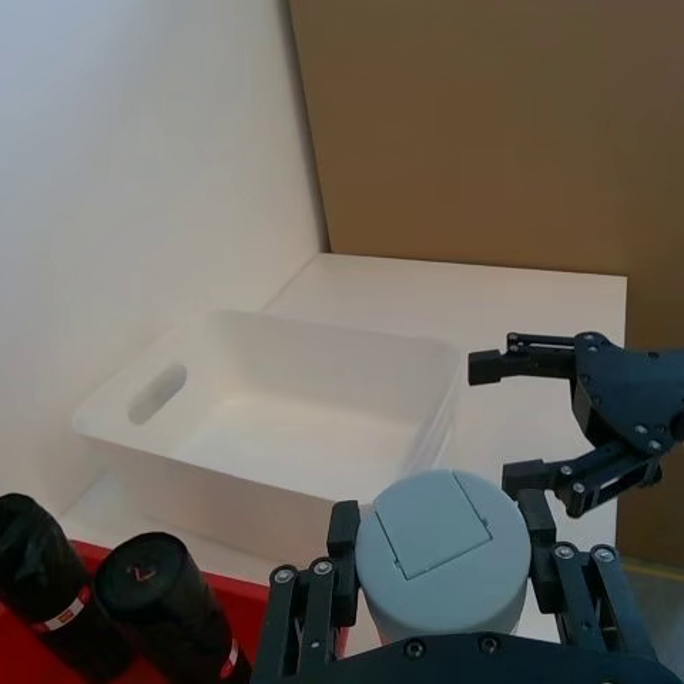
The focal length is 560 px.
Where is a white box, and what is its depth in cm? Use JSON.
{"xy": [254, 421], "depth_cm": 60.6}
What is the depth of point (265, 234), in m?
0.78
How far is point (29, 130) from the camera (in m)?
0.45
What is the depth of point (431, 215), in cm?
83.6
